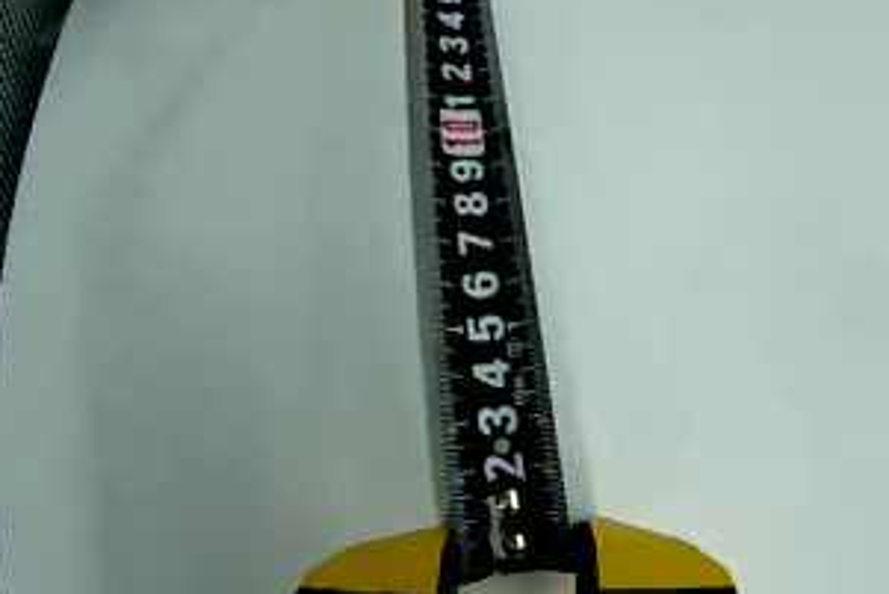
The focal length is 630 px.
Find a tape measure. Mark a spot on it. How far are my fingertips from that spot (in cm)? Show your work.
Where the fingertips would meet: at (537, 502), depth: about 12.5 cm
Tape measure: at (494, 427), depth: about 11.5 cm
Ahead = object depth - fingertip depth = 11.5 - 12.5 = -1.0 cm
Right of the fingertips: about -0.9 cm
Down from the fingertips: about -2.2 cm
Total distance = sqrt(ahead^2 + right^2 + down^2) = sqrt((-1.0)^2 + (-0.9)^2 + (-2.2)^2) = 2.6 cm
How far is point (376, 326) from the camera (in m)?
0.14
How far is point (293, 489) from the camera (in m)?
0.13
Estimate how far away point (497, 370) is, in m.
0.12
